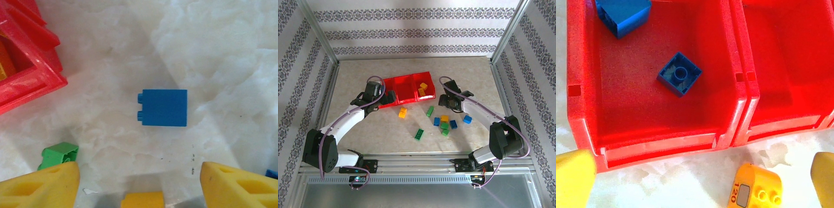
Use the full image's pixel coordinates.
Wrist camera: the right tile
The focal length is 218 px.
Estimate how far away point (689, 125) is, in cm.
22.4
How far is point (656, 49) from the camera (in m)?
0.23
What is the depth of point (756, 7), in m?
0.28
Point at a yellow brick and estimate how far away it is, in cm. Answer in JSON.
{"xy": [755, 194], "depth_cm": 19.1}
